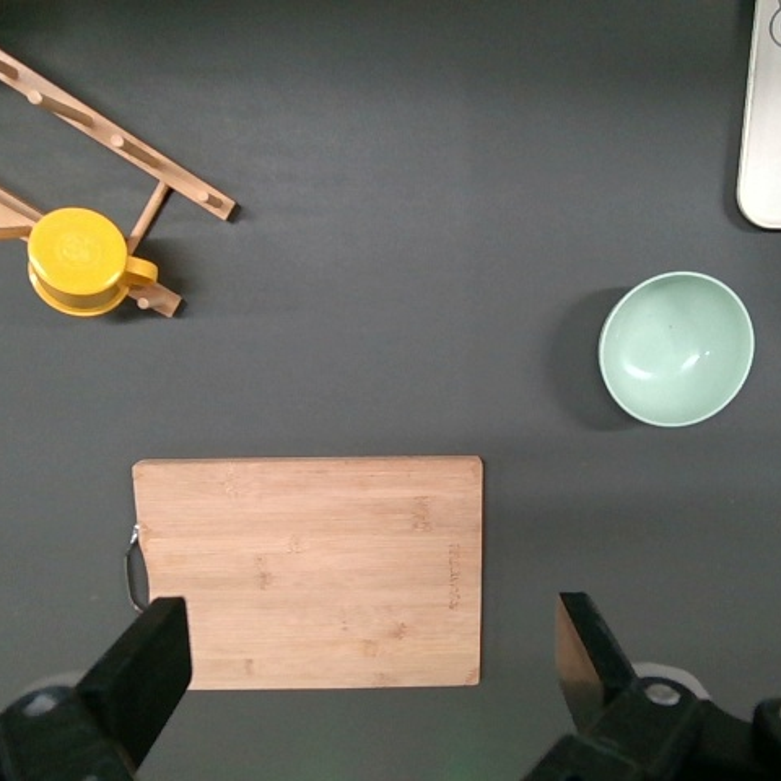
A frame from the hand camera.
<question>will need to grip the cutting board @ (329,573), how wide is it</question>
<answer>32.3cm</answer>
